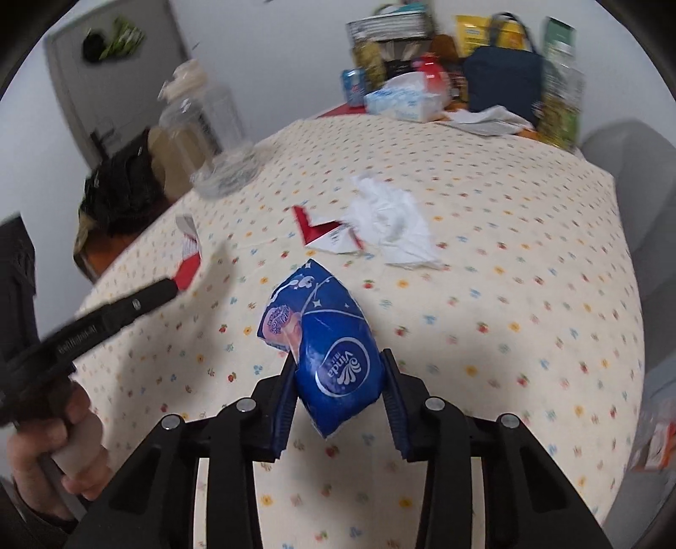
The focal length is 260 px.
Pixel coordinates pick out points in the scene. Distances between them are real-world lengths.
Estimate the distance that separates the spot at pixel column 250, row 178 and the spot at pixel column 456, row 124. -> 385 mm
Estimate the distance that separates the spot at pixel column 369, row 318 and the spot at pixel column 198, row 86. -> 380 mm
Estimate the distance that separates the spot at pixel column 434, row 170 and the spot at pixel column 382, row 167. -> 68 mm
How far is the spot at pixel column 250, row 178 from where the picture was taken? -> 362 mm
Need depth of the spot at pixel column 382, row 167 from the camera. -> 307 mm
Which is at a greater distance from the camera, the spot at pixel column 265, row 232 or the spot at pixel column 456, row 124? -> the spot at pixel column 456, row 124
